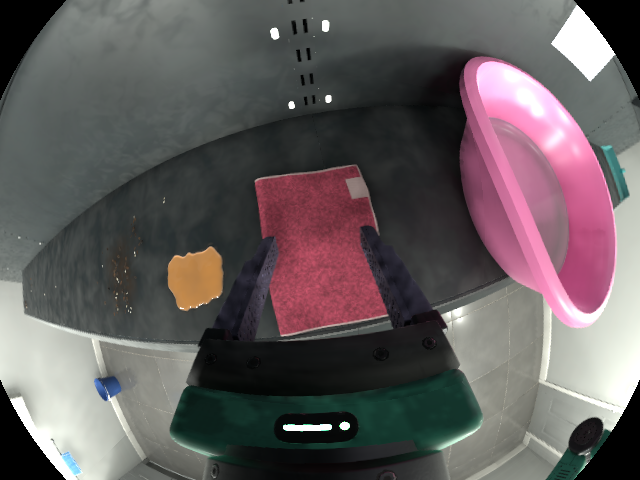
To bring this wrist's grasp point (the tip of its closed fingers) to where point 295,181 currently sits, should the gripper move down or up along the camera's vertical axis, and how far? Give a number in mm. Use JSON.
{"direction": "up", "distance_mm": 61}

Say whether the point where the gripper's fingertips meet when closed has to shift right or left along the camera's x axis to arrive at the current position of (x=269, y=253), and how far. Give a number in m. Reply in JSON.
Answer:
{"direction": "left", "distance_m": 0.034}

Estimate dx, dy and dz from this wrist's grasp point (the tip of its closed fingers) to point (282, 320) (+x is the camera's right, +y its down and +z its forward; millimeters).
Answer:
(-33, 74, 14)

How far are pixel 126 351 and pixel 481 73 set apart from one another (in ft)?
8.867

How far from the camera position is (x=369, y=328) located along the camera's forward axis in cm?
19.0

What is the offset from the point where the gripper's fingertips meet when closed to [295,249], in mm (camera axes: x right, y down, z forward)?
(-22, 9, 30)

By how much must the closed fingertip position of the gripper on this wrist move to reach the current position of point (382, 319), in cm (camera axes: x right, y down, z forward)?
(6.1, 7.6, 1.8)

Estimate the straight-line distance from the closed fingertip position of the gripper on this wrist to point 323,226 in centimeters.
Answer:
3.7

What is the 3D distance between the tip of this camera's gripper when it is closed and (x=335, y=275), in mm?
44

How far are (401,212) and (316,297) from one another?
0.397 ft

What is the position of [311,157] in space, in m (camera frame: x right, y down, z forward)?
(-0.009, -0.092, 0.223)

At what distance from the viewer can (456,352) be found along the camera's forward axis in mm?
1143

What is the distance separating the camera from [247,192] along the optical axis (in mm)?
219

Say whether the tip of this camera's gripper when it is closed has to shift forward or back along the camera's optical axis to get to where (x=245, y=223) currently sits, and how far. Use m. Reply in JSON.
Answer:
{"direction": "forward", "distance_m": 0.044}

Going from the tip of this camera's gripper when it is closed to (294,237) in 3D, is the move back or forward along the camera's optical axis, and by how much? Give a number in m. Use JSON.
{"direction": "forward", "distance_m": 0.034}

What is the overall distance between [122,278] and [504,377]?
2.367m

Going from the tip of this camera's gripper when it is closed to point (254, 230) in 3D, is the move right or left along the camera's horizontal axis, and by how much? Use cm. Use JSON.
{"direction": "left", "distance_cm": 6.7}

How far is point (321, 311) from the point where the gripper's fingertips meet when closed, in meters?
0.069

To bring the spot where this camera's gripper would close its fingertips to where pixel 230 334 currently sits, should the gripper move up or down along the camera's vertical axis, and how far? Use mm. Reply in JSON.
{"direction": "down", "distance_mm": 39}

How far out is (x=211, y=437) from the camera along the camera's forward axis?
0.096 ft
